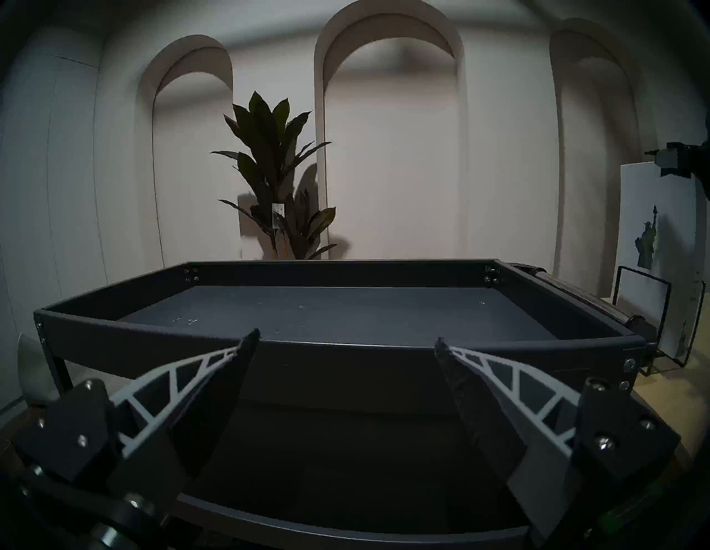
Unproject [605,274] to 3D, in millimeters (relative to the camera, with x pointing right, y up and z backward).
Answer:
(1649, -10, -1473)

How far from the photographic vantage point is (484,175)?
4.354 ft

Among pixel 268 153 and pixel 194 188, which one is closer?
pixel 268 153

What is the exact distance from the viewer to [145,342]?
222 mm

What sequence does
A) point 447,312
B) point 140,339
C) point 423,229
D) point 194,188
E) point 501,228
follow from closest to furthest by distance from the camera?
1. point 140,339
2. point 447,312
3. point 501,228
4. point 423,229
5. point 194,188

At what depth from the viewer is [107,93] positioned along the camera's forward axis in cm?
149.7

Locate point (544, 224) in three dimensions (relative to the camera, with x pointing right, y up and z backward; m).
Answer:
(1.035, 0.258, -1.321)

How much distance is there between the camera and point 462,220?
4.861 feet

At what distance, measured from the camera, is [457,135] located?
57.46 inches

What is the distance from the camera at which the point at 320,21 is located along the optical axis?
1.263 metres

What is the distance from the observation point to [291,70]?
1342mm

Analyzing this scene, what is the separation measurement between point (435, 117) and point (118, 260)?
2.328m

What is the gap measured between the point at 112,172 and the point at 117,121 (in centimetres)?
36.0

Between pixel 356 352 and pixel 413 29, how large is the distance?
1.932 metres

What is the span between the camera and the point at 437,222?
5.186 feet

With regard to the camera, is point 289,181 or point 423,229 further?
point 423,229

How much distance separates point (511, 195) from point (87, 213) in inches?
110.64

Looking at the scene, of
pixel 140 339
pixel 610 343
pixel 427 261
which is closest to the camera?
pixel 610 343

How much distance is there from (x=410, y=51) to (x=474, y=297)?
1635 mm

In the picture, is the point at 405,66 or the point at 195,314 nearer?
the point at 195,314

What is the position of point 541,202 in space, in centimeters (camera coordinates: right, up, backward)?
(101.3, 37.0, -130.2)

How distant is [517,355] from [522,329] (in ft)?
0.620

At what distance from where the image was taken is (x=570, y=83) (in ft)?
4.213
